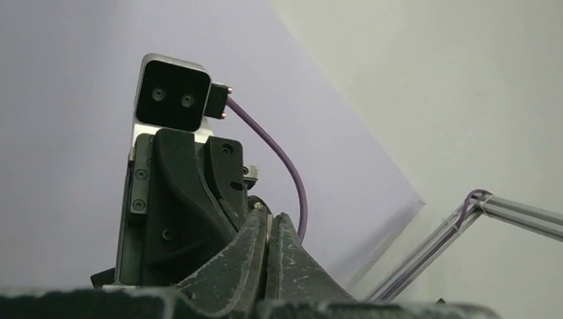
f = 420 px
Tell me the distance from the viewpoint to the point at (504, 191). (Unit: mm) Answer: Roughly 978 mm from the viewpoint.
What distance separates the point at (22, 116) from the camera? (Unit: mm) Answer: Somewhere near 695 mm.
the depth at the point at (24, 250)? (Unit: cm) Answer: Somewhere near 71.1 cm.
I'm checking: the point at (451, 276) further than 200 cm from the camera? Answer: no
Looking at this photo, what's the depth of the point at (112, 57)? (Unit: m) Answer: Roughly 0.722 m.
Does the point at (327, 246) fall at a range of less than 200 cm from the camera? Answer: yes
